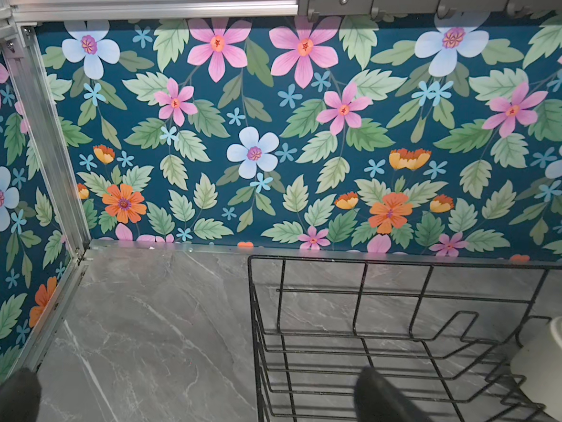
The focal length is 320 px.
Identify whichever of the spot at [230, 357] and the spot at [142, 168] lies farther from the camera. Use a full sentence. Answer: As for the spot at [230, 357] and the spot at [142, 168], the farther away is the spot at [142, 168].
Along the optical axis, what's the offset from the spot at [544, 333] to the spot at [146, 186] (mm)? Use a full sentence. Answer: The front-to-back separation from the spot at [544, 333] back to the spot at [146, 186] is 106 mm.
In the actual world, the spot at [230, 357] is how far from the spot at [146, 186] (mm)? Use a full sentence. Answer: The actual distance between the spot at [230, 357] and the spot at [146, 186] is close to 309 mm.
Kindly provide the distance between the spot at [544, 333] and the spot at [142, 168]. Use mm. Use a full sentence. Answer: The actual distance between the spot at [544, 333] and the spot at [142, 168] is close to 572 mm.
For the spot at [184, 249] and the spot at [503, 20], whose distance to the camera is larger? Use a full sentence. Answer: Of the spot at [184, 249] and the spot at [503, 20], the one farther from the camera is the spot at [184, 249].
